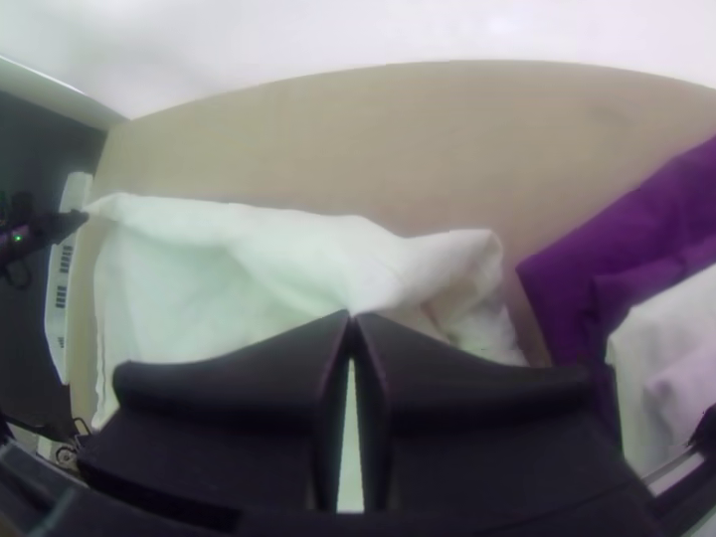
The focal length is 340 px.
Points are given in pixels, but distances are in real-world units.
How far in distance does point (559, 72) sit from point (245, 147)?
300mm

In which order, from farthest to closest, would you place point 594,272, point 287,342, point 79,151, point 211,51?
point 79,151 → point 211,51 → point 594,272 → point 287,342

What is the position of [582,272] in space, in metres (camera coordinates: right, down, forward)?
(0.109, 0.005, 0.141)

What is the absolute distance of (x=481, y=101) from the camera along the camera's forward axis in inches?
8.38

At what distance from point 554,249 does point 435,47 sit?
0.299 m

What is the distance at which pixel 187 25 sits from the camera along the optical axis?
387 millimetres

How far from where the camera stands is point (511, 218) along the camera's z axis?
19.9 centimetres

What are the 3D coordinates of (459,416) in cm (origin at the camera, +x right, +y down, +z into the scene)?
(1.3, 1.9, 3.9)

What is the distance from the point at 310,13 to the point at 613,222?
40.3cm

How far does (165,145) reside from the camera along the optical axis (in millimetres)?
419

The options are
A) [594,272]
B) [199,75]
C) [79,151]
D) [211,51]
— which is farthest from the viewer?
[79,151]

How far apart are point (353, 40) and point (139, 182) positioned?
38.5 centimetres

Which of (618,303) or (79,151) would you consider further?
(79,151)

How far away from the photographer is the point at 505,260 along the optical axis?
0.199 m

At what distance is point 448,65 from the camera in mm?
227

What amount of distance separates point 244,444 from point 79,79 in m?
1.098

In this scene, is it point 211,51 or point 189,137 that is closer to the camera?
point 189,137

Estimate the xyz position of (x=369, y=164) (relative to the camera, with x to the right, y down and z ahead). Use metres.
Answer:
(0.009, -0.079, 0.252)

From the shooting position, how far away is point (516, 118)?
200mm

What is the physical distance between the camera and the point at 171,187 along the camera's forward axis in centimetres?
38.9

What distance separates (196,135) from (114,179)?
29.0 cm

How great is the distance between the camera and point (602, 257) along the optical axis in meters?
0.137

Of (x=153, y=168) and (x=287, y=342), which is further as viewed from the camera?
(x=153, y=168)
